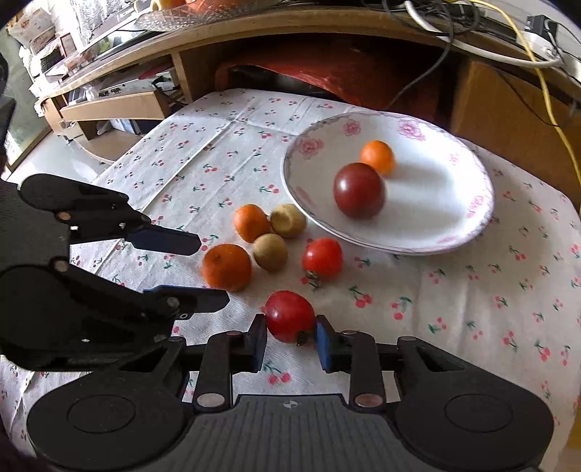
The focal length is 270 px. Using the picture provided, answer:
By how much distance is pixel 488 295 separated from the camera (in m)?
0.160

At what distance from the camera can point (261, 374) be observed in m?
0.157

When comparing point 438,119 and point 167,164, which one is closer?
point 167,164

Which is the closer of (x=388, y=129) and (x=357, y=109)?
(x=388, y=129)

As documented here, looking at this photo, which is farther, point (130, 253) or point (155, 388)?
point (130, 253)

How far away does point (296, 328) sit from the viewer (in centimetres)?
13.2

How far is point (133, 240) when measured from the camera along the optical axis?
0.156 meters

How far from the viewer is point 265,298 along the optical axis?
18.6 cm

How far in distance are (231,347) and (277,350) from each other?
7.6 cm

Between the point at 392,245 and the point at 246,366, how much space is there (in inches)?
5.03

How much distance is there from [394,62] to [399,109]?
86mm

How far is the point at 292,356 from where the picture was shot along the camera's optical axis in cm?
16.1

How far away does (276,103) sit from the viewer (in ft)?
1.070

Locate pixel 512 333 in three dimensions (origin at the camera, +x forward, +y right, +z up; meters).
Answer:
(0.139, 0.160, -0.056)

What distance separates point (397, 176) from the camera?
0.228 meters

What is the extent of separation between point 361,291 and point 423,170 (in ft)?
0.459

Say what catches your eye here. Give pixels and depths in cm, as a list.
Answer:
- bowl (468, 214): 18.0 cm
- cloth-covered worktop (454, 301): 16.4 cm

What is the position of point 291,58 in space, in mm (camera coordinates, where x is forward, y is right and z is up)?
(323, -1, 295)
